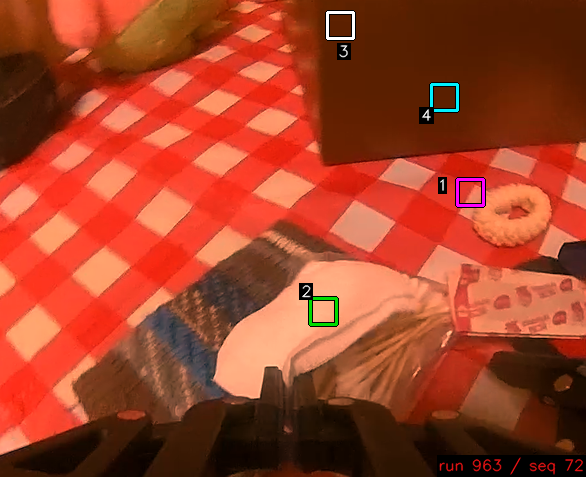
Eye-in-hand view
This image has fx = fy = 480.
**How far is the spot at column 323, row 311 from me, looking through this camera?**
156 millimetres

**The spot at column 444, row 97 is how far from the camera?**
274 millimetres

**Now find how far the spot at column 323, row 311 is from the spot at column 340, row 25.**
155 millimetres

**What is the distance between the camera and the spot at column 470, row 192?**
283 millimetres

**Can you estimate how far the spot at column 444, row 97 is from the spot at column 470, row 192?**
60 millimetres

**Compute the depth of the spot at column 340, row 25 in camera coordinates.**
232 millimetres

